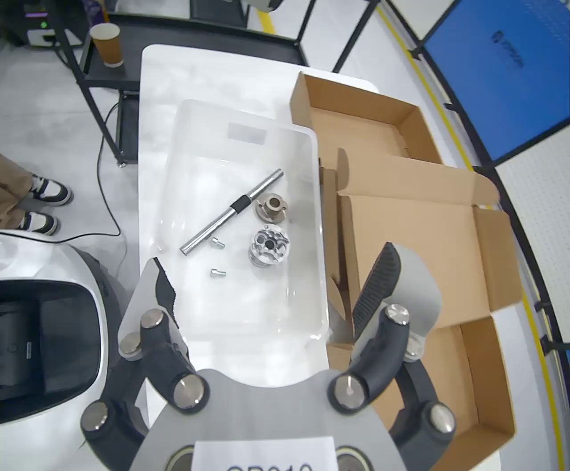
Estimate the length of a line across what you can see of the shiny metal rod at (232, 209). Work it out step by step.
Actual span ≈ 21.5 cm
Edge pixels: (182, 251), (282, 170)
Apparent span = √((282 - 182)² + (251 - 170)²) = 129 px
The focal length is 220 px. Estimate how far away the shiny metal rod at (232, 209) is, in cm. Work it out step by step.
Distance from the camera = focal length · actual span / apparent span = 220 · 21.5 / 129 = 36.7 cm
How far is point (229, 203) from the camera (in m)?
0.35
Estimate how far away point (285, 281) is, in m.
0.34
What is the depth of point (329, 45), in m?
1.72
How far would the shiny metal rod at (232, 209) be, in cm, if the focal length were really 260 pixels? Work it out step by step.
Distance from the camera = focal length · actual span / apparent span = 260 · 21.5 / 129 = 43.3 cm
